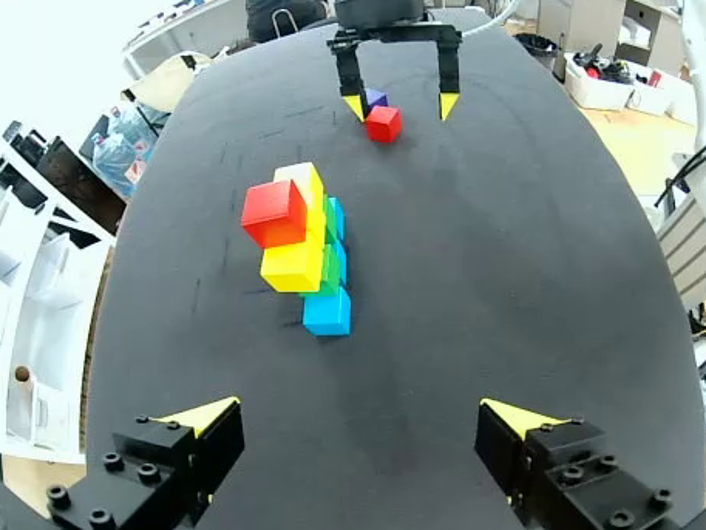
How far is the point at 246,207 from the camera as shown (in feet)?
0.62

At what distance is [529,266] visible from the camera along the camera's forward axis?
253 mm

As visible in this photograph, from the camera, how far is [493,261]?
0.26m

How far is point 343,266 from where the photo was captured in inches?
10.86

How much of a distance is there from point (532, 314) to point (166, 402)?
0.35 m

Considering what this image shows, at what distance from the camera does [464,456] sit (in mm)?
196

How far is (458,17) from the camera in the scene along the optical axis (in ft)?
1.71

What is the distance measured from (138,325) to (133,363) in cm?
4.6

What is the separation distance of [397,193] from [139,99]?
1.70m

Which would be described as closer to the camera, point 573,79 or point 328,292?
point 328,292

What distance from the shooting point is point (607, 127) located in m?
1.25

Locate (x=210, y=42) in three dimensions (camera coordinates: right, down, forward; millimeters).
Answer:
(-1379, -2191, 2405)

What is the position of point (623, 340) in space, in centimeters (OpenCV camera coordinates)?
(23.1, 6.0, 20.1)

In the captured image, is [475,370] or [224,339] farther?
[224,339]

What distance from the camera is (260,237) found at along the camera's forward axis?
0.19 metres

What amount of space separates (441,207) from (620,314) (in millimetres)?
198

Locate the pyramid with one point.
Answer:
(305, 246)

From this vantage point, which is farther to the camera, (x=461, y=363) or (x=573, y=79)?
(x=573, y=79)
